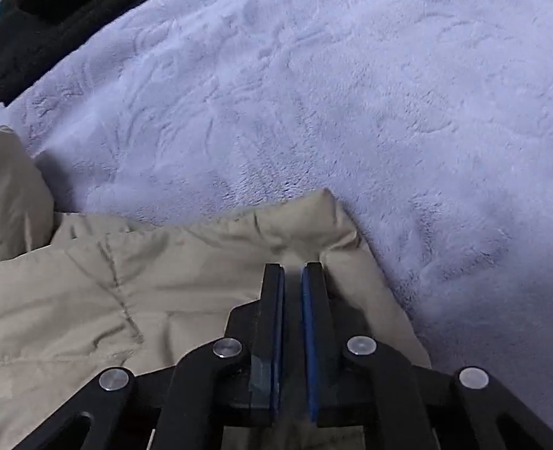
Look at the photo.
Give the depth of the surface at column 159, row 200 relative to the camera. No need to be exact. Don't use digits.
Six inches

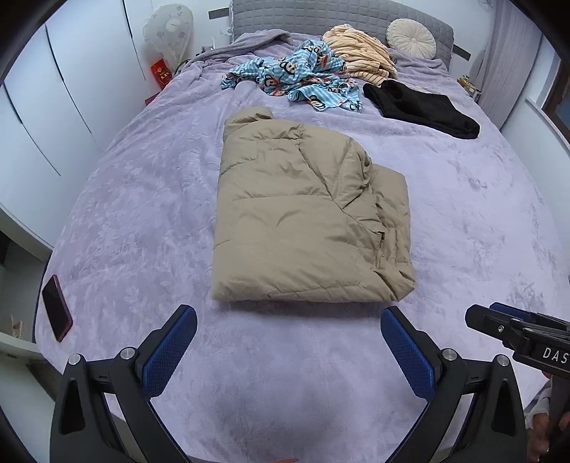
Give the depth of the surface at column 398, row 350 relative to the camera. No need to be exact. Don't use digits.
Three inches

